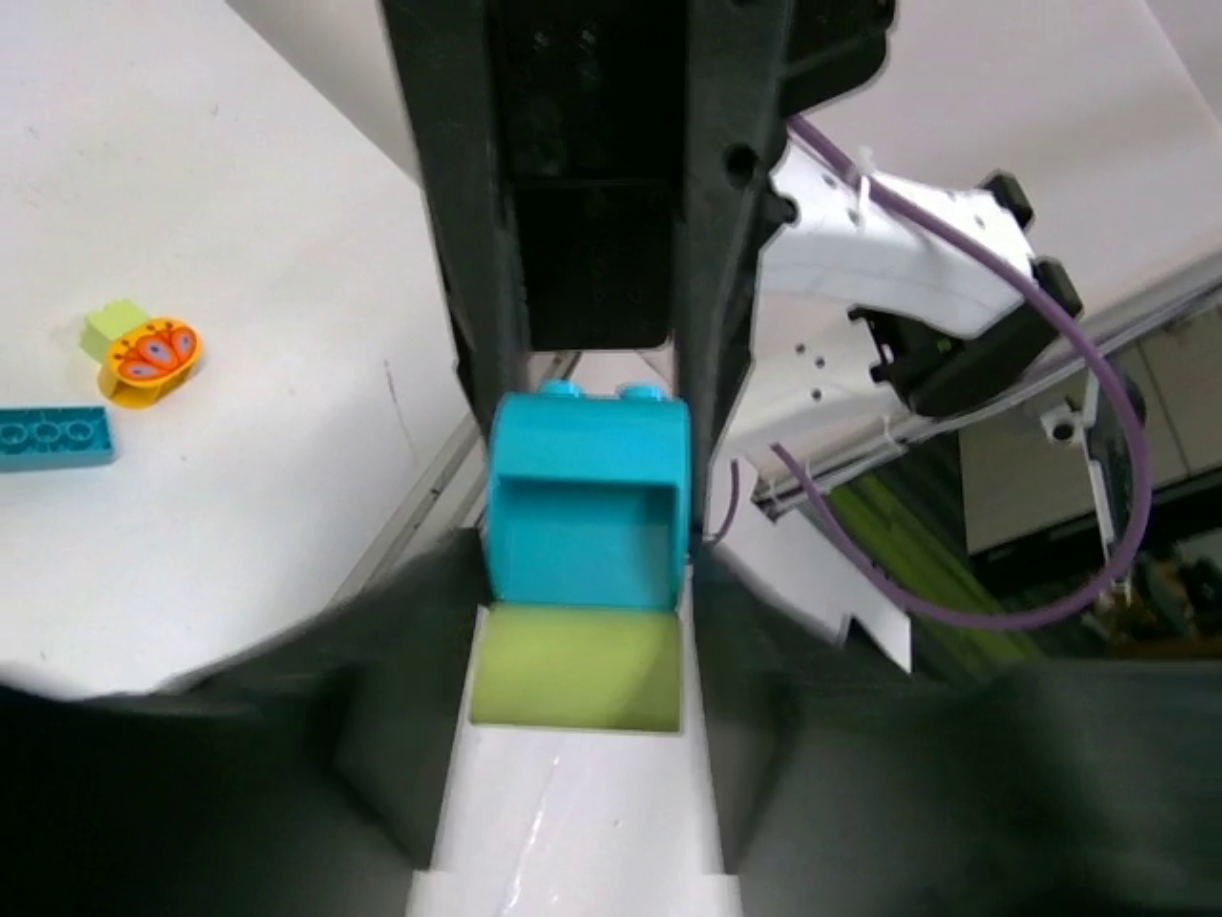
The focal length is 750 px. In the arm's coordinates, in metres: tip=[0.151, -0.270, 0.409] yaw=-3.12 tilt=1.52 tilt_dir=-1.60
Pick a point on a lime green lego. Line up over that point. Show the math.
Lime green lego: at (575, 673)
Going straight down, the gripper lands at: (580, 549)
Error right in the picture ≈ -0.008 m
Error up in the picture ≈ -0.030 m
Picture right, in the arm's axes = (cos(yaw), sin(yaw)) = (cos(-3.12), sin(-3.12)) = (-1.000, -0.022)
Picture up, in the arm's axes = (-sin(yaw), cos(yaw)) = (0.022, -1.000)
Move = error right * picture right + error up * picture up = -0.008 * (-1.000, -0.022) + (-0.030) * (0.022, -1.000) = (0.007, 0.030) m
New position = tip + move = (0.151, -0.270) + (0.007, 0.030) = (0.158, -0.240) m
Distance to move = sqrt(0.007^2 + 0.030^2) = 0.031 m
Lined up to begin with (within 0.02 m)? 0.031 >= 0.02, so no
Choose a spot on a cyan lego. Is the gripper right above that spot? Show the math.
Cyan lego: at (587, 501)
Going straight down, the gripper lands at: (580, 549)
Error right in the picture ≈ -0.012 m
Error up in the picture ≈ -0.003 m
Picture right, in the arm's axes = (cos(yaw), sin(yaw)) = (cos(-3.12), sin(-3.12)) = (-1.000, -0.022)
Picture up, in the arm's axes = (-sin(yaw), cos(yaw)) = (0.022, -1.000)
Move = error right * picture right + error up * picture up = -0.012 * (-1.000, -0.022) + (-0.003) * (0.022, -1.000) = (0.012, 0.003) m
New position = tip + move = (0.151, -0.270) + (0.012, 0.003) = (0.163, -0.267) m
Distance to move = sqrt(0.012^2 + 0.003^2) = 0.012 m
Lined up (within 0.02 m)? 0.012 < 0.02, so yes
